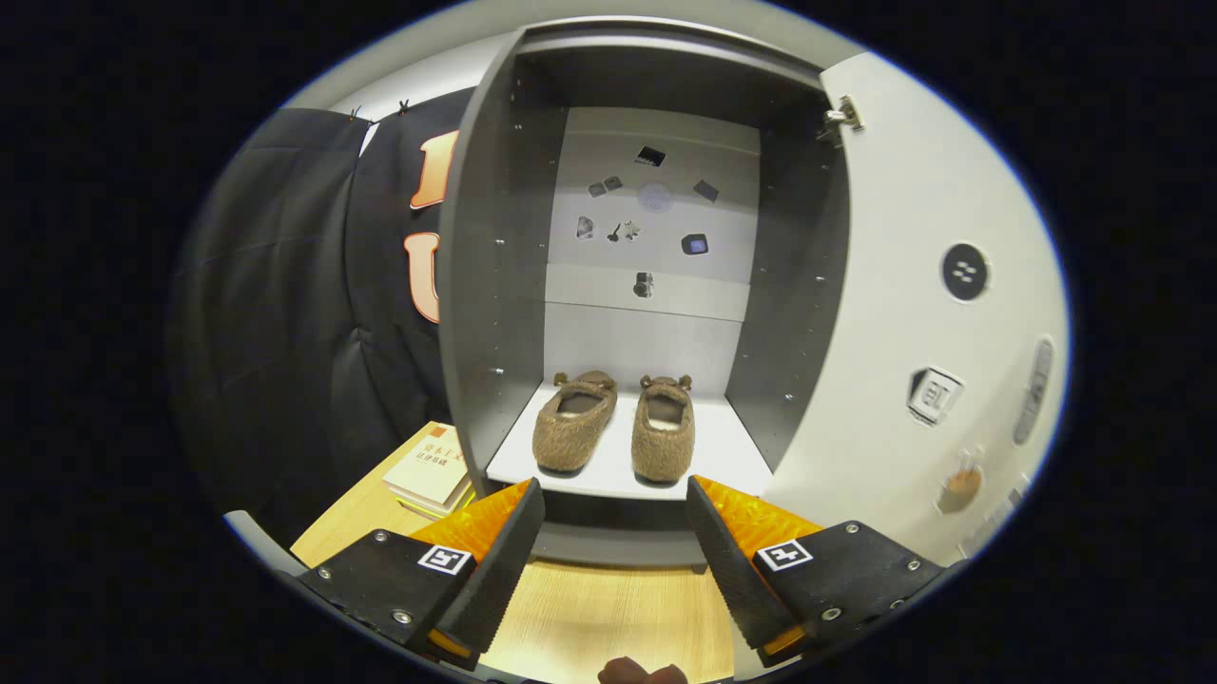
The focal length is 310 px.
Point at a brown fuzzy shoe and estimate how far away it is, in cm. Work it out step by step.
Location: (661, 447)
Endpoints: (633, 428), (694, 428)
Size in the image = 694 - 633 = 61 px
Actual size ≈ 6.5 cm
Distance = focal length · actual size / size in the image = 310 · 6.5 / 61 = 33.0 cm
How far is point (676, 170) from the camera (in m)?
0.430
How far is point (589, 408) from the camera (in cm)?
37.5
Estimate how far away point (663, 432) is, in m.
0.306
